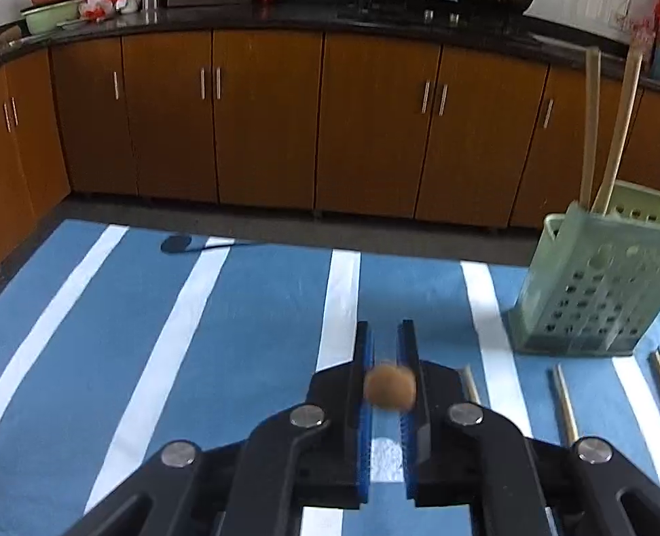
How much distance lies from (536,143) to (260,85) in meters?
0.983

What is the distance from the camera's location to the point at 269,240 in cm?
150.3

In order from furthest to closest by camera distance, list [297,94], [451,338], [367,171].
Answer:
[367,171] > [297,94] > [451,338]

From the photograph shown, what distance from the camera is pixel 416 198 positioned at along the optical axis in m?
1.496

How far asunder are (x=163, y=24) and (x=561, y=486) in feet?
5.050

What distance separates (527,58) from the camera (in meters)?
1.115

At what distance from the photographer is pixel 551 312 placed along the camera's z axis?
29.1 cm

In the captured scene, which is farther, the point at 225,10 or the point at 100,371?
the point at 225,10

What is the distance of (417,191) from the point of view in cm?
147.7

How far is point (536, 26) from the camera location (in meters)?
1.472

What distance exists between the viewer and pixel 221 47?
1.205 meters

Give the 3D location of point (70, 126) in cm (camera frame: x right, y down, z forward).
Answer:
(-111.2, -55.4, 143.2)

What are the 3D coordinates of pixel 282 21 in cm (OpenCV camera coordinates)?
(-17.3, -76.6, 114.7)

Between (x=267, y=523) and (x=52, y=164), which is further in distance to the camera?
(x=52, y=164)

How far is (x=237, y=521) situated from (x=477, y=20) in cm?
163.1

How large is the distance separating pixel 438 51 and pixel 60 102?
149.4 cm

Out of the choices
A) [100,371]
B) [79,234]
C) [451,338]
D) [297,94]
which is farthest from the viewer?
[297,94]

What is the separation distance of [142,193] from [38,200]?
1.554 feet

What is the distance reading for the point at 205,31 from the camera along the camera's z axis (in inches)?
46.22

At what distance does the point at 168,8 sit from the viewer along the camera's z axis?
59.18 inches

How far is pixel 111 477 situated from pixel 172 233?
27.5cm

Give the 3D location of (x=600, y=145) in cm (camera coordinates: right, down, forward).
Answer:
(98.8, -44.1, 125.3)

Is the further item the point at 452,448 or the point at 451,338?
the point at 451,338
